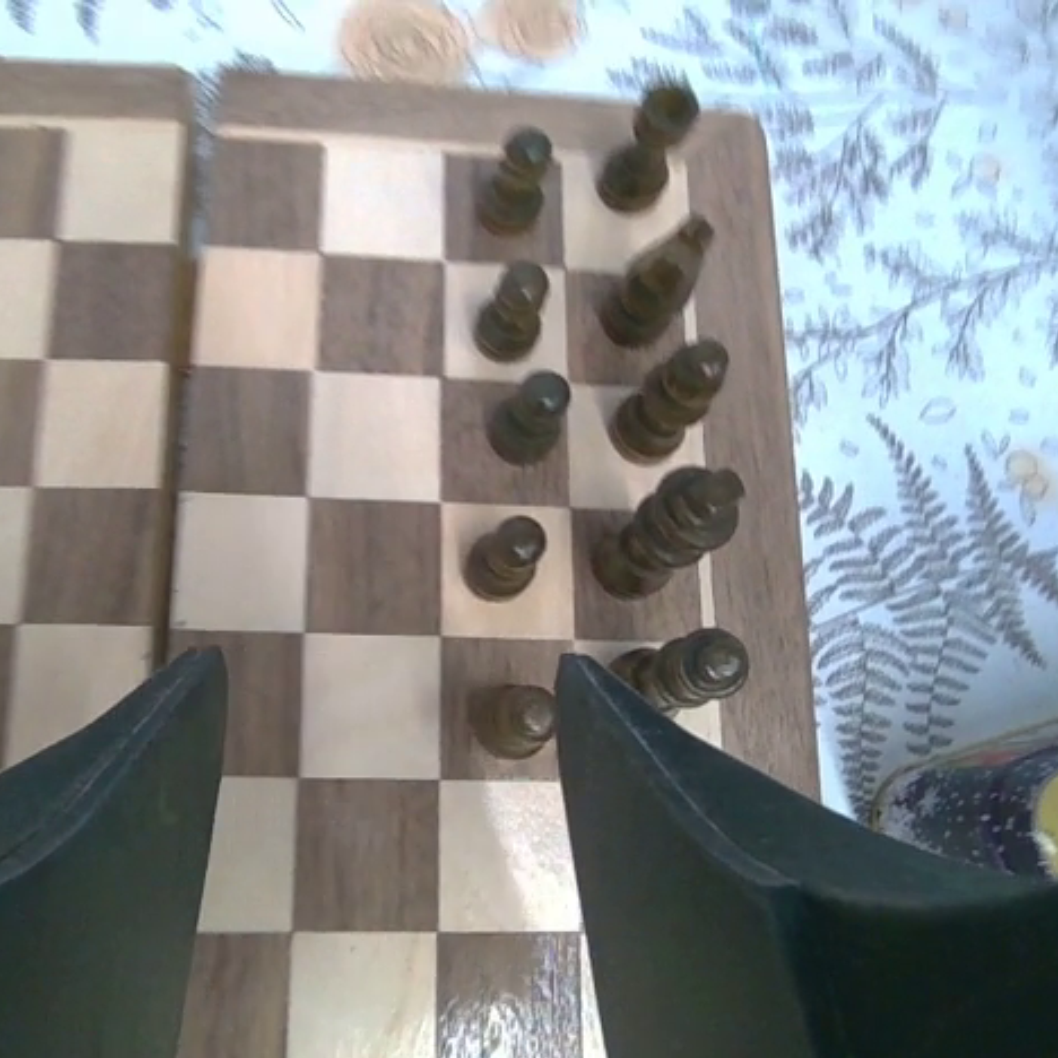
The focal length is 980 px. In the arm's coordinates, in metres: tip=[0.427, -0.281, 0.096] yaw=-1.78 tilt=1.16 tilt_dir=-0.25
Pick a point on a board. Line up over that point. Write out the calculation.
Board: at (387, 970)
Going straight down, the gripper lands at: (371, 720)
Gap right in the picture ≈ 0.004 m
Gap up in the picture ≈ -0.050 m
Picture right, in the arm's axes = (cos(yaw), sin(yaw)) = (cos(-1.78), sin(-1.78)) = (-0.208, -0.978)
Picture up, in the arm's axes = (-sin(yaw), cos(yaw)) = (0.978, -0.208)
Move = gap right × picture right + gap up × picture up = 0.004 × (-0.208, -0.978) + (-0.050) × (0.978, -0.208) = (-0.050, 0.006) m
Goal = tip + move = (0.427, -0.281) + (-0.050, 0.006) = (0.377, -0.275) m
Length of the move = √((-0.050)² + 0.006²) = 0.050 m
Already lined up (within 0.02 m)? 0.050 ≥ 0.02, so no
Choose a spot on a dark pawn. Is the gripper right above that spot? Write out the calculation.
Dark pawn: at (527, 419)
Going straight down, the gripper lands at: (371, 720)
Gap right in the picture ≈ 0.031 m
Gap up in the picture ≈ 0.061 m
Picture right, in the arm's axes = (cos(yaw), sin(yaw)) = (cos(-1.78), sin(-1.78)) = (-0.208, -0.978)
Picture up, in the arm's axes = (-sin(yaw), cos(yaw)) = (0.978, -0.208)
Move = gap right × picture right + gap up × picture up = 0.031 × (-0.208, -0.978) + 0.061 × (0.978, -0.208) = (0.053, -0.043) m
Goal = tip + move = (0.427, -0.281) + (0.053, -0.043) = (0.480, -0.324) m
Length of the move = √(0.053² + (-0.043)²) = 0.068 m
Lined up (within 0.02 m)? 0.068 ≥ 0.02, so no
